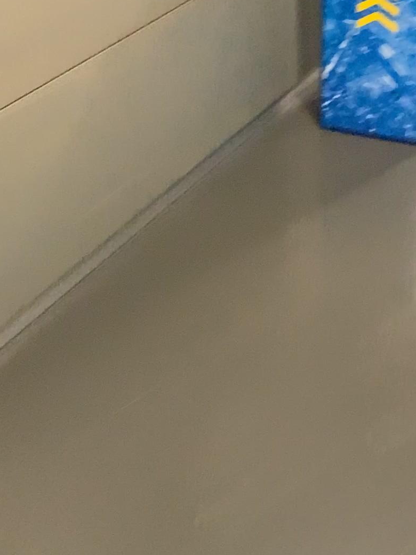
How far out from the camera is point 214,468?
5.82 feet

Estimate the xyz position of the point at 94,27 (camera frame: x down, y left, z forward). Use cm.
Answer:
(-60, 27, 203)

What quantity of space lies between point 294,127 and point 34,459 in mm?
1531

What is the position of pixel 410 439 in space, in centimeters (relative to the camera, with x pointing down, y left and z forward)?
(34, -42, 179)

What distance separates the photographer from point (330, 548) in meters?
1.61

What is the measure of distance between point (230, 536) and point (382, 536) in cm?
28

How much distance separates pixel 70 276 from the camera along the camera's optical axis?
7.41 ft

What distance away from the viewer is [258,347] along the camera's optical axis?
204 centimetres

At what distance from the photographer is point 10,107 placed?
6.16 ft

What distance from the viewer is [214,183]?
264 cm

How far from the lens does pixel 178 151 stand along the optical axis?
254 cm

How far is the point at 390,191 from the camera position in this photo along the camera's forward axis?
2.52 meters

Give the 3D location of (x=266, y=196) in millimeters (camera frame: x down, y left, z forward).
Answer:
(-246, -177, 2553)

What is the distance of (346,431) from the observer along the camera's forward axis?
1.82 meters
